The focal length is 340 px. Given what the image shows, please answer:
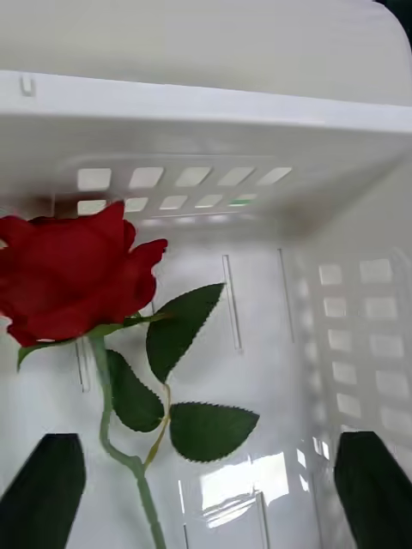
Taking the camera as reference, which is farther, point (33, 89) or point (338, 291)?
point (338, 291)

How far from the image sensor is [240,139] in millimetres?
148

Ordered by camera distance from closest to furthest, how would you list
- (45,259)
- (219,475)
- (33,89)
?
1. (33,89)
2. (45,259)
3. (219,475)

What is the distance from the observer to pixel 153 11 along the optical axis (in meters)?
0.250

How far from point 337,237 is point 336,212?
19 mm

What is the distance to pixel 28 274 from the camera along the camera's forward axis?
0.146 metres

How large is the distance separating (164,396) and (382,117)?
0.679 ft

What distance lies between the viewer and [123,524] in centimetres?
21.4

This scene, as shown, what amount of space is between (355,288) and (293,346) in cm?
6.5

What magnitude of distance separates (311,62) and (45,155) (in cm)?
27.4

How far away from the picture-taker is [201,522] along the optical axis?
232 mm

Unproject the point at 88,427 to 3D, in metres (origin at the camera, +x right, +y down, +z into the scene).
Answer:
(-0.071, 0.095, 0.210)

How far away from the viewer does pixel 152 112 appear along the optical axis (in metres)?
0.123

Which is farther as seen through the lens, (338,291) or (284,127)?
(338,291)

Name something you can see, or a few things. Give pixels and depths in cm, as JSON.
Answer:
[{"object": "deep-red artificial rose", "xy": [69, 274], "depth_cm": 14.9}, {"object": "white slotted plastic box", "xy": [344, 326], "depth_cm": 25.5}]

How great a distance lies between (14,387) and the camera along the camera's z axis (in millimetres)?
198

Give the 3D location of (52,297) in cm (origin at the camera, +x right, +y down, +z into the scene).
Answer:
(-6.6, 1.0, 14.9)

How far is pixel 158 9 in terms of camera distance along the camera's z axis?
0.251 meters
